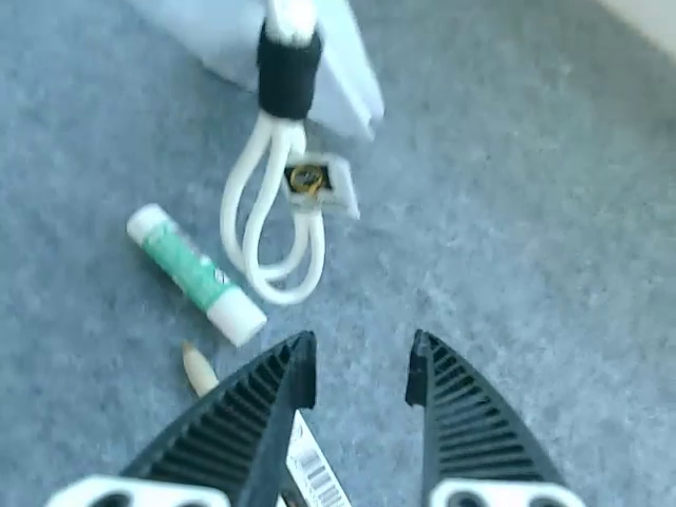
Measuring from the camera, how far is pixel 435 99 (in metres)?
0.320

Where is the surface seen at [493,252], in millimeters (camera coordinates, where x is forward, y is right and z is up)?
(281, 85, 1)

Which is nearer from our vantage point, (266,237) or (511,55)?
(266,237)

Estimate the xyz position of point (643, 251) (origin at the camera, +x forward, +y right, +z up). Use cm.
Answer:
(30.3, 18.6, 0.1)

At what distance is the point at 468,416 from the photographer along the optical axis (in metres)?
0.094

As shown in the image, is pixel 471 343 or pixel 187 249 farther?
pixel 471 343

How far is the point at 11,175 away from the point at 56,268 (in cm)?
5.9

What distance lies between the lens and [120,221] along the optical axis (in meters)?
0.246

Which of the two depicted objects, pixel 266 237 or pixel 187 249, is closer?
pixel 187 249

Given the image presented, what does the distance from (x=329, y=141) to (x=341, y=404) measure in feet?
0.504

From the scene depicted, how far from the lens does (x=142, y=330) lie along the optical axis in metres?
0.227

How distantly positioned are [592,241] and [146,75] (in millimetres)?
289

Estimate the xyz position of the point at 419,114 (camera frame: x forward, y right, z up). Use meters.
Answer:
(0.312, 0.045, 0.091)

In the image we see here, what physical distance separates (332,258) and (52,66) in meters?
0.196

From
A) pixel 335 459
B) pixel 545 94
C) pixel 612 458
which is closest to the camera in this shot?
pixel 335 459

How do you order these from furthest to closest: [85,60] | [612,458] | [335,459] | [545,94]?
[545,94] > [85,60] > [612,458] > [335,459]

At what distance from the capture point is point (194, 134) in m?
0.274

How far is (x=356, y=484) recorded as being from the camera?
218mm

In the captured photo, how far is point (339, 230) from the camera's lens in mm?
267

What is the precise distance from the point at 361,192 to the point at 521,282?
0.107 m

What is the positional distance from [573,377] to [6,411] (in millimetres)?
274

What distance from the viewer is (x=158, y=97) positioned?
279 mm

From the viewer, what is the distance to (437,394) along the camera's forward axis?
10.1 cm
